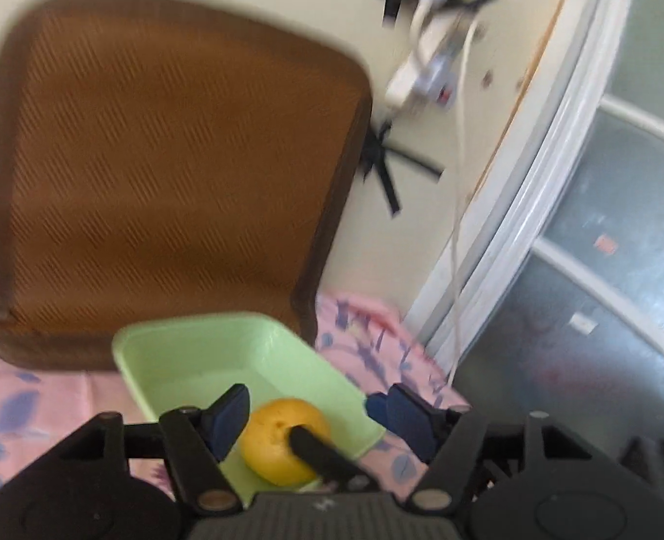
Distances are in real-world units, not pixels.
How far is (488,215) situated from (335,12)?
15.77 inches

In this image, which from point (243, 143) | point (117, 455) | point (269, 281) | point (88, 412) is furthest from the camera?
point (269, 281)

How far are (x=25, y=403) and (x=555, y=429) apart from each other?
312 millimetres

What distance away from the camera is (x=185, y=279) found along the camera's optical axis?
357 millimetres

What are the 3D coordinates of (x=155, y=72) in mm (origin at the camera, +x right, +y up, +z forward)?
(-145, 170, 247)

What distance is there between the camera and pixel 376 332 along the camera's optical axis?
538 mm

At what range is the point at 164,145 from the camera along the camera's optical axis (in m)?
0.284

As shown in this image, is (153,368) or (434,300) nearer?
(153,368)

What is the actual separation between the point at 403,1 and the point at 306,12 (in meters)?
0.126

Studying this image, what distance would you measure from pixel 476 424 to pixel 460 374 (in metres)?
0.554

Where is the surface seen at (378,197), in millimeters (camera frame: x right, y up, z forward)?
(62, 99, 480)

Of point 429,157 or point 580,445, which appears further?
point 429,157

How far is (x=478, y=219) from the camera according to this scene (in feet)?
1.892

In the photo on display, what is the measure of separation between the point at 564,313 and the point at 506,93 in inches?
14.44

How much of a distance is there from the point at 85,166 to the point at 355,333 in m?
0.377

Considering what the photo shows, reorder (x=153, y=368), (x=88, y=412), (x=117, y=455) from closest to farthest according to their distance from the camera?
(x=117, y=455) → (x=88, y=412) → (x=153, y=368)

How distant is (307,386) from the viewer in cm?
32.6

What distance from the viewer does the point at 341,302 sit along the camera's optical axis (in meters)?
0.508

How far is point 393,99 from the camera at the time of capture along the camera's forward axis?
377mm

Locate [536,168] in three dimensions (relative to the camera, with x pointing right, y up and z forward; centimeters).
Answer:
(34.2, 17.9, 52.7)

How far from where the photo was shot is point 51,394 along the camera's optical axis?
205 millimetres

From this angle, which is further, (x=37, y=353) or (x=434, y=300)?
(x=434, y=300)

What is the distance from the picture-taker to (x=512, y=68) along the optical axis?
483 mm
